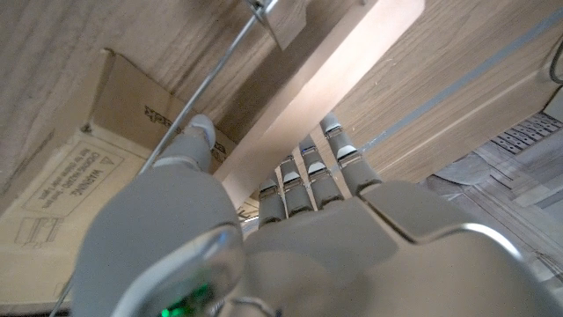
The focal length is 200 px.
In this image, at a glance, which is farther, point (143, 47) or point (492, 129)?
point (492, 129)

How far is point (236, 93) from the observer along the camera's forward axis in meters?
0.168

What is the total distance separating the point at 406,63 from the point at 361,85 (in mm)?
51

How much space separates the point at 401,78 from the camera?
216mm

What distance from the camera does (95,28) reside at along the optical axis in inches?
4.44

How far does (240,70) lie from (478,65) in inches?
11.52

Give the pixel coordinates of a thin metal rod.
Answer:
(204,85)

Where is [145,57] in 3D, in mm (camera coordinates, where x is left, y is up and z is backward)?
(87, 64, -130)

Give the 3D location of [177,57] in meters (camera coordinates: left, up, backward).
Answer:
(0.069, 0.067, -0.135)

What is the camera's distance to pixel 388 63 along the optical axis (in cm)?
19.7

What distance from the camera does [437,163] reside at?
41.8 cm

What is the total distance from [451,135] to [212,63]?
0.413 meters

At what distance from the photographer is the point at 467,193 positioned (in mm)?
403

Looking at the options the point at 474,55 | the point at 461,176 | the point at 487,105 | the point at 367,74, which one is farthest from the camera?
the point at 461,176

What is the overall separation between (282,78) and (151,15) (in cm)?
9.8

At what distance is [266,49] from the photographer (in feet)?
0.494

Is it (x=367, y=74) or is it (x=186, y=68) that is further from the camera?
(x=367, y=74)

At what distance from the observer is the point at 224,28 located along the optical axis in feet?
0.434

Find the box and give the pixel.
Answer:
(65, 180)
